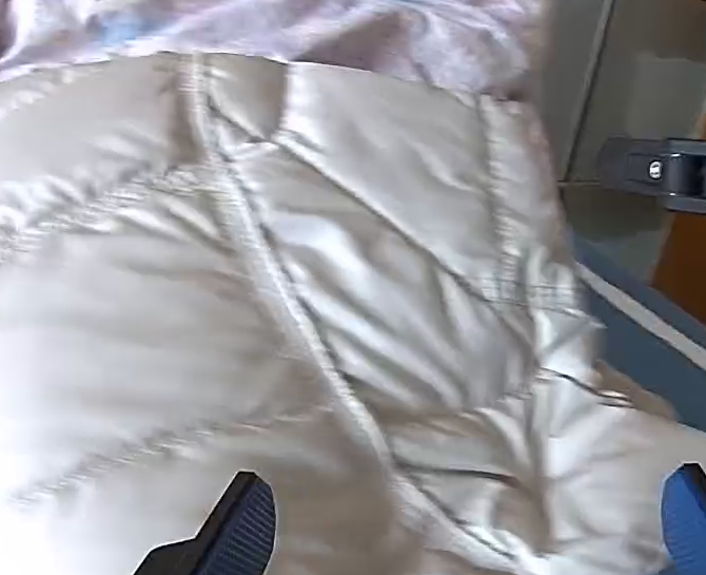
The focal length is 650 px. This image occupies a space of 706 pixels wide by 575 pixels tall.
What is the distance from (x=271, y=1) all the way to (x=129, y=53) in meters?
0.136

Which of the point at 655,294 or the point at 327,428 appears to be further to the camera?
the point at 655,294

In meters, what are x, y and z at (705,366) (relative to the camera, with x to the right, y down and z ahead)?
(0.295, 0.067, 0.485)

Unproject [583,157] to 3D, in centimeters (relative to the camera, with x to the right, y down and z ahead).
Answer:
(53.2, -30.9, 143.1)

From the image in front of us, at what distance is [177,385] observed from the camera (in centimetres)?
17.3

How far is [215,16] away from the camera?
52.7cm

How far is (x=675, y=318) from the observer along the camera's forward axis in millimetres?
553

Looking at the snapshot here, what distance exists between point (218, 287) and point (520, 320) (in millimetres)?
107

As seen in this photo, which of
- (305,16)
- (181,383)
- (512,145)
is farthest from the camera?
(305,16)

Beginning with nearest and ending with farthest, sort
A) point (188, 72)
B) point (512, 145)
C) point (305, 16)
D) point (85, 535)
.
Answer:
point (85, 535) → point (188, 72) → point (512, 145) → point (305, 16)

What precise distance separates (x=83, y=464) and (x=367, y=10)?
1.777 feet

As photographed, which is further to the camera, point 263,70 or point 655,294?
point 655,294

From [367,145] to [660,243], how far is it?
1.709 meters

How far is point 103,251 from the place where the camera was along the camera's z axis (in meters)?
0.191

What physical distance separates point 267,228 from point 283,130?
1.68 inches

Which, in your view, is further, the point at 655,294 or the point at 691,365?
the point at 655,294

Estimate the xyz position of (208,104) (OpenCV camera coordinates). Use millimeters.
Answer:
(-55, -66, 228)

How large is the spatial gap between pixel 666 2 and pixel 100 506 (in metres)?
1.570

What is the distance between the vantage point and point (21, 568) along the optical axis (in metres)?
0.137

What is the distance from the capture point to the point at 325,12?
570mm

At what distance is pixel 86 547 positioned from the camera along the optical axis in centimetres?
14.0

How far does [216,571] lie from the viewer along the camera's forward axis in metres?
0.092

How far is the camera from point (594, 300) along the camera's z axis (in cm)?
56.7
